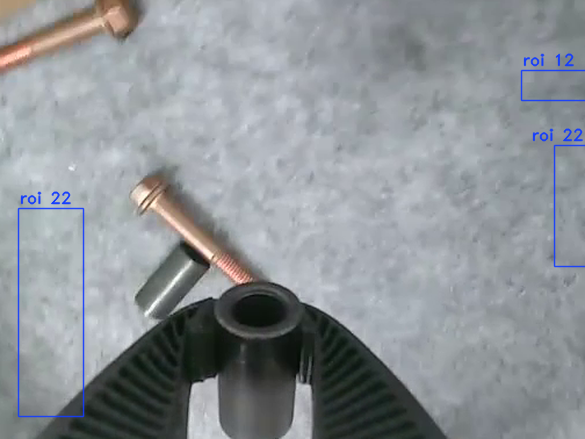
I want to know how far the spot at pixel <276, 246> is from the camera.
Approx. 242 mm
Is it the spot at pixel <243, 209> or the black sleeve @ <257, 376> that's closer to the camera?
The black sleeve @ <257, 376>
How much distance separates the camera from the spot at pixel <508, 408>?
Approx. 244 mm
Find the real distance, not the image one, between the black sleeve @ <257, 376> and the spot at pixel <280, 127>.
Approx. 142 mm
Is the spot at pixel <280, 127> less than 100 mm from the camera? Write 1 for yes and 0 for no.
0
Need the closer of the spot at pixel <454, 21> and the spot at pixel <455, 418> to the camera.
The spot at pixel <454, 21>
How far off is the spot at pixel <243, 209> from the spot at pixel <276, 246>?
Approx. 23 mm
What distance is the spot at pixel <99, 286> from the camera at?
Approx. 255 mm
